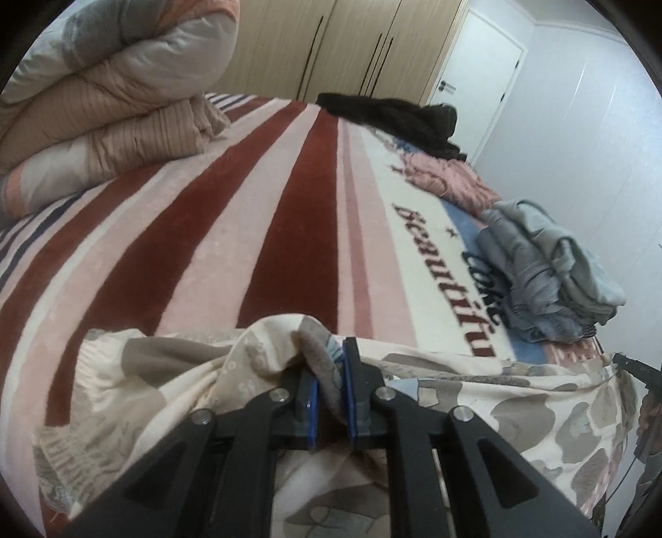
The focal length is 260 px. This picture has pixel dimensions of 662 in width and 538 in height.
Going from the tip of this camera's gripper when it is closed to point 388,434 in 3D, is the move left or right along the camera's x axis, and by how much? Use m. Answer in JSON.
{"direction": "right", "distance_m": 0.017}

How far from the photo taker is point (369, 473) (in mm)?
109

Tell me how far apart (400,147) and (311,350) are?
77.1cm

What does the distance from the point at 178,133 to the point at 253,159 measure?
140mm

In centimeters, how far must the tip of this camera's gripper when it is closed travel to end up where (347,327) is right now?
6.9

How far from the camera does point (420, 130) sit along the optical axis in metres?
0.703

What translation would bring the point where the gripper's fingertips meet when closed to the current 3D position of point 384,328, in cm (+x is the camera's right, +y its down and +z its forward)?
(4.7, 0.7, 7.9)

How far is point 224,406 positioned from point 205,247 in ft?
0.523

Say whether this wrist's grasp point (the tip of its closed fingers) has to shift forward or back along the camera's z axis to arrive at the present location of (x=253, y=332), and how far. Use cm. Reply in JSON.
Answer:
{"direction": "back", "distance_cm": 2.5}

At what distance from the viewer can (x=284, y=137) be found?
0.491 metres

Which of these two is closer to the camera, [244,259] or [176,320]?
[176,320]

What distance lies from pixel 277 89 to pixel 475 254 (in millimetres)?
1767

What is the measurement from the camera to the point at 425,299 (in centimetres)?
25.2

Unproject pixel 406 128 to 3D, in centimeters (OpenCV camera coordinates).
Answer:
(26.3, -52.0, 73.1)

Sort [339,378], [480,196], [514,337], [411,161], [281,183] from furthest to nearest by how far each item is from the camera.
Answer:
1. [411,161]
2. [480,196]
3. [281,183]
4. [514,337]
5. [339,378]

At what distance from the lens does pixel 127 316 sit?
0.483ft

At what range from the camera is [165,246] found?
0.673ft

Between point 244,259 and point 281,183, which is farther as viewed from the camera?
point 281,183

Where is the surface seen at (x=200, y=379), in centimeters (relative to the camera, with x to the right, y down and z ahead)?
(-6.5, 5.0, 10.9)

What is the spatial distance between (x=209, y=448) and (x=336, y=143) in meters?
0.604

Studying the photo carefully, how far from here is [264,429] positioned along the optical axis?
60 millimetres

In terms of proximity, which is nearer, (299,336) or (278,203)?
(299,336)

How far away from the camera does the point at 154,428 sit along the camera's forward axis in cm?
8.4

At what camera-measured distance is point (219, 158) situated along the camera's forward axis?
35.8 cm

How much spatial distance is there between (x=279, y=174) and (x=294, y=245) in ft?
0.550

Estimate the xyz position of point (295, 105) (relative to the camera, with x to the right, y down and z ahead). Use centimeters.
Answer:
(-13.6, -68.6, 82.1)

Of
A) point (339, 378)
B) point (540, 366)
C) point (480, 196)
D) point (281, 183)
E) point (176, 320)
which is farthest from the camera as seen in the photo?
point (480, 196)
